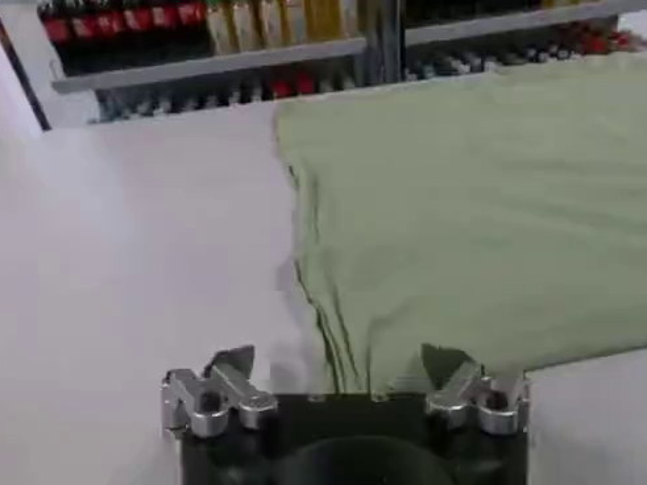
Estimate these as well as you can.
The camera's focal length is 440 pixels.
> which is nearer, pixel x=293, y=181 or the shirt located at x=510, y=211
The shirt located at x=510, y=211
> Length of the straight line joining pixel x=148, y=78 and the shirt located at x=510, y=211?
116.5 cm
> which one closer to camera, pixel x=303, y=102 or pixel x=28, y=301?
Pixel x=28, y=301
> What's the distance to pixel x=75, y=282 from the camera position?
31.3 cm
